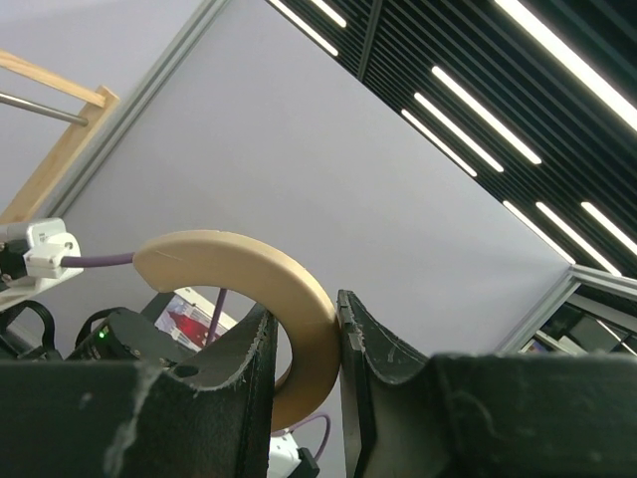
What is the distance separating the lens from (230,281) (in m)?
0.114

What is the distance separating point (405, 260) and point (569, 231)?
151.57 inches

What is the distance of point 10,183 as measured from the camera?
0.739 m

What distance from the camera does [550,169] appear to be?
3362mm

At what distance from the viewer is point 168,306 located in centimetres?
67.7

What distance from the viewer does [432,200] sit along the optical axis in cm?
91.7

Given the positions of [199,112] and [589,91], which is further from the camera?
[589,91]

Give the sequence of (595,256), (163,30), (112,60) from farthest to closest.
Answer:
(595,256) > (163,30) > (112,60)

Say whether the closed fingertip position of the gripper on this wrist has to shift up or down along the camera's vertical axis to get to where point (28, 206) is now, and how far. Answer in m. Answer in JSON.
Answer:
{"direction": "up", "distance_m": 0.061}

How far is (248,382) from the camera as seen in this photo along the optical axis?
72 mm

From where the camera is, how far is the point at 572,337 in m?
4.853

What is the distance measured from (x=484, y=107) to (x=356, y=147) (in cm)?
289.8

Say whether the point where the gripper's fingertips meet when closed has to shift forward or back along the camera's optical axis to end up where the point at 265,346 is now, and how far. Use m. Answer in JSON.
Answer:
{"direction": "back", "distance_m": 0.052}

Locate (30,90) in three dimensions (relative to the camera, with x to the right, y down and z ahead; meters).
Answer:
(-0.471, -0.246, 0.629)

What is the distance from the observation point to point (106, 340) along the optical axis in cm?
25.8

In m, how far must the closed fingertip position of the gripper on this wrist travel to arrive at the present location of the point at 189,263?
0.052

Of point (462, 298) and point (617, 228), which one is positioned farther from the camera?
point (617, 228)

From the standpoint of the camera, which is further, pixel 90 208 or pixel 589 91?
pixel 589 91

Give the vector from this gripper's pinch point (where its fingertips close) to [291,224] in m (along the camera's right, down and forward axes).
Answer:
(-0.064, -0.057, 0.778)

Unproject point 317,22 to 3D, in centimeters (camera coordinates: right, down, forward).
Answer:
(-2.6, -227.8, 404.2)

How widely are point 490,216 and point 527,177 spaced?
3.382 metres

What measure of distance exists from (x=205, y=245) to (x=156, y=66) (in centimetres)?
91.6

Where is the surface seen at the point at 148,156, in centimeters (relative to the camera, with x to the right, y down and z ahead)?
(-40.0, -19.7, 91.0)

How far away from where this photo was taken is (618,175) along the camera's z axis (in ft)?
8.847

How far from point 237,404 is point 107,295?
1.025 meters

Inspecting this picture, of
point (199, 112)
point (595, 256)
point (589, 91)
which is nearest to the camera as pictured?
point (199, 112)

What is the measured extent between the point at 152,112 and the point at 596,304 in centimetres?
522.8
